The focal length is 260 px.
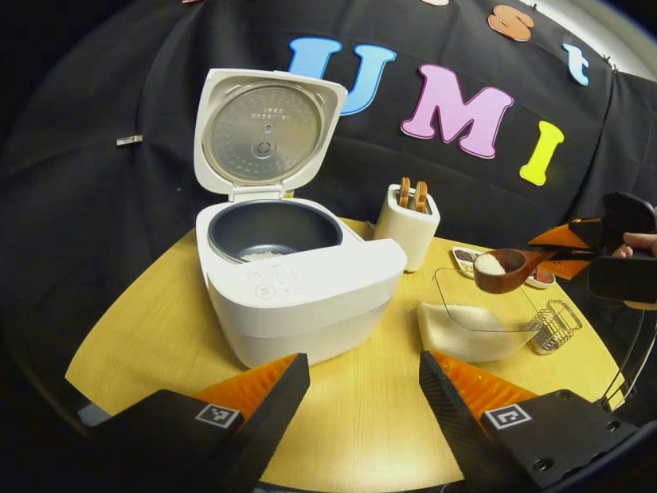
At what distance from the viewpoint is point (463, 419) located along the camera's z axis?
6.7 cm

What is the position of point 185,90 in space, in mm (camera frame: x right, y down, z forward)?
(-497, -570, 587)

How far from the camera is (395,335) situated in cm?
40.6

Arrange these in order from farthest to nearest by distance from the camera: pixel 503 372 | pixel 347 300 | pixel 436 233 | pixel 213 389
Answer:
1. pixel 436 233
2. pixel 503 372
3. pixel 347 300
4. pixel 213 389

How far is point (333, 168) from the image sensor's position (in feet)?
2.484

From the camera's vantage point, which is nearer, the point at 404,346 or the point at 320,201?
the point at 404,346

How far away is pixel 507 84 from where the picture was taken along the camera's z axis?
515 millimetres

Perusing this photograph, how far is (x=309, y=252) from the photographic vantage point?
0.858 ft

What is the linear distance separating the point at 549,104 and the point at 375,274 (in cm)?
100.2

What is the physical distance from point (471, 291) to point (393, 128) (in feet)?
1.868

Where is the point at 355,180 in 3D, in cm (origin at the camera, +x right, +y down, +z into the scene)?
(8.2, -23.7, 77.4)

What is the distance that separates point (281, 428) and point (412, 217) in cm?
48.6

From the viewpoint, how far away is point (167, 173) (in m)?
0.731

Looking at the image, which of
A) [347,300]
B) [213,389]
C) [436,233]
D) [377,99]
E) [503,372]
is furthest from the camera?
[436,233]

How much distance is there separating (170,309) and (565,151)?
1.336m

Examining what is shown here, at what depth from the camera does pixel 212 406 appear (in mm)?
75

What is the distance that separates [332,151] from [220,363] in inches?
27.07

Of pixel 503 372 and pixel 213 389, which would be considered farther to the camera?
pixel 503 372

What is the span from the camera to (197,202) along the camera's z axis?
2.745ft

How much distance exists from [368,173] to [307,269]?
0.608m

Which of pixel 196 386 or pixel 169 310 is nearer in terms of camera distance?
pixel 196 386

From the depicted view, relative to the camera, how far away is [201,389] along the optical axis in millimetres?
255

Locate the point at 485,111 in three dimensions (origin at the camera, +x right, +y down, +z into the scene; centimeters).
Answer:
(49.1, -50.0, 59.7)
